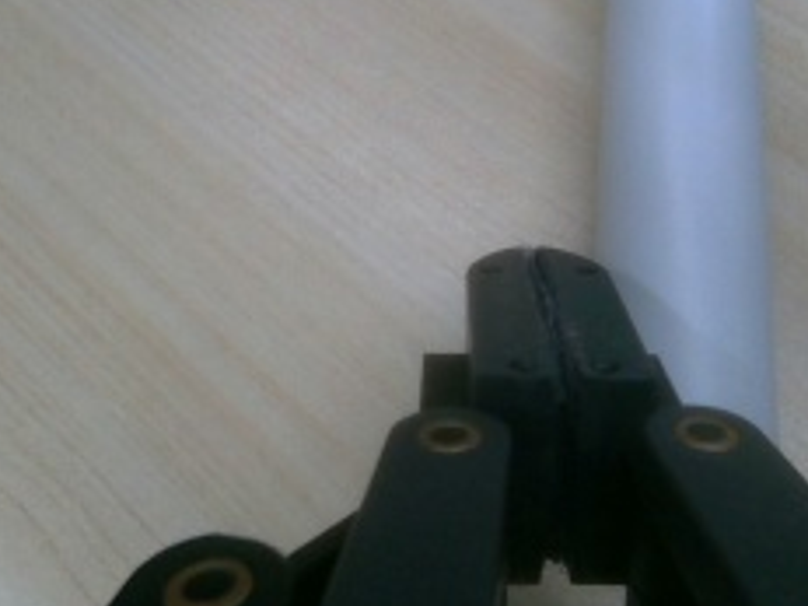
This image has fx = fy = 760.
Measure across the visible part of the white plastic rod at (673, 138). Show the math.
Real size ≈ 2.6 cm
Edges: (602, 142), (759, 135)
Apparent size = √((759 - 602)² + (142 - 135)²) = 157 px
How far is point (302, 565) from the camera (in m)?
0.063
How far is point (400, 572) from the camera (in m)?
0.055
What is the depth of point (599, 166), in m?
0.135
